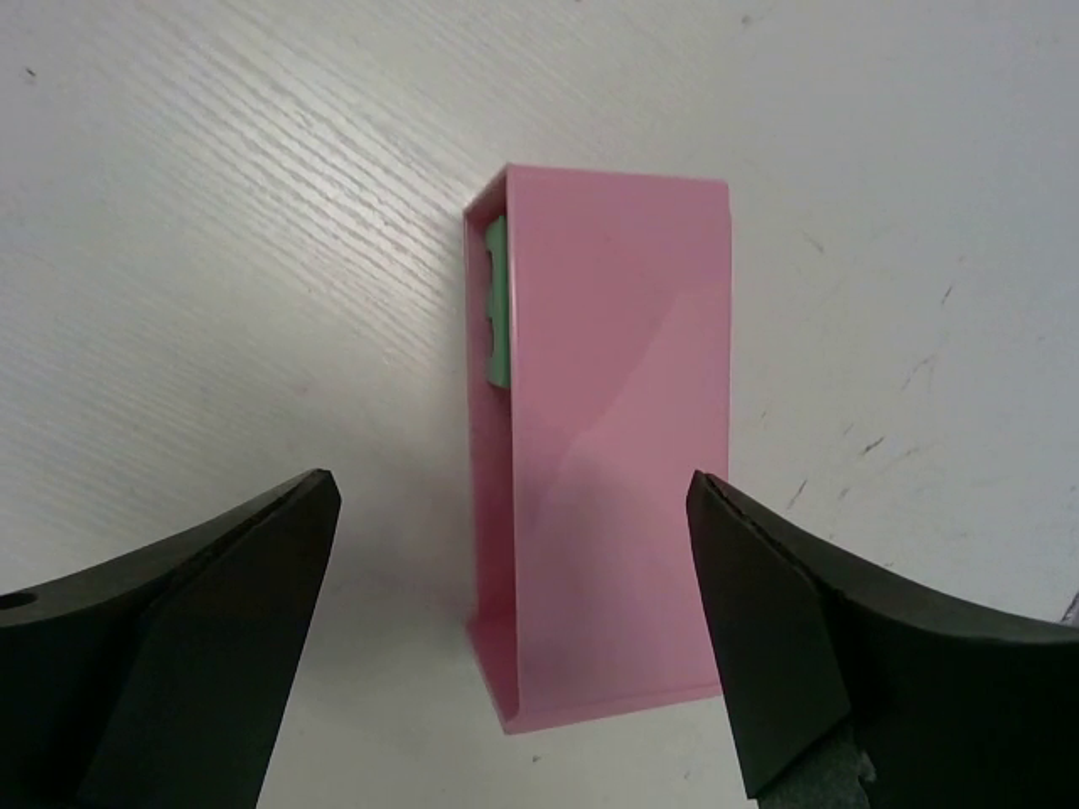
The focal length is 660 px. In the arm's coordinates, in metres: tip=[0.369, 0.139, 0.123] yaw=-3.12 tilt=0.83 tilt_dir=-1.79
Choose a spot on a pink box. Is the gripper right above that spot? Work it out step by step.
Pink box: at (585, 631)
Going straight down, the gripper lands at: (452, 432)
Offset right in the picture ~ 0.032 m
Offset up in the picture ~ -0.055 m
Picture right, in the arm's axes = (cos(yaw), sin(yaw)) = (cos(-3.12), sin(-3.12)) = (-1.000, -0.022)
Picture up, in the arm's axes = (-sin(yaw), cos(yaw)) = (0.022, -1.000)
Move = offset right * picture right + offset up * picture up = 0.032 * (-1.000, -0.022) + (-0.055) * (0.022, -1.000) = (-0.033, 0.054) m
New position = tip + move = (0.369, 0.139) + (-0.033, 0.054) = (0.336, 0.193) m
Distance to move = sqrt((-0.033)**2 + 0.054**2) = 0.063 m
Lined up (within 0.02 m)? 0.063 >= 0.02, so no
